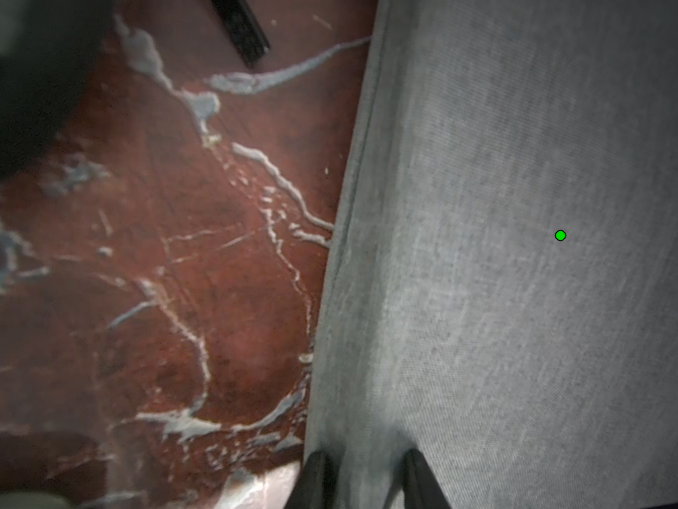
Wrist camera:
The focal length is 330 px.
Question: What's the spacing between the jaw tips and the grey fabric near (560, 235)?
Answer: around 7.7 cm

